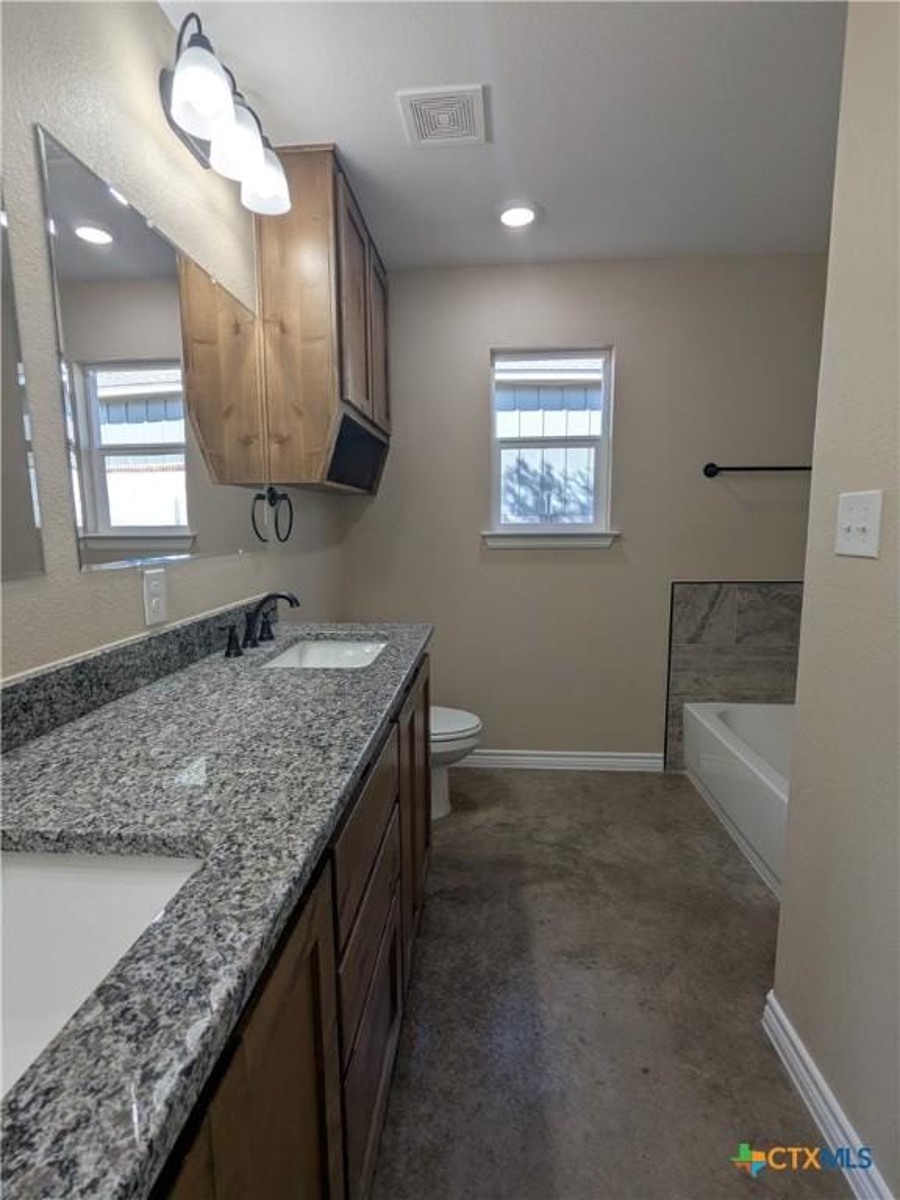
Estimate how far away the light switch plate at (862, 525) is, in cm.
104.5
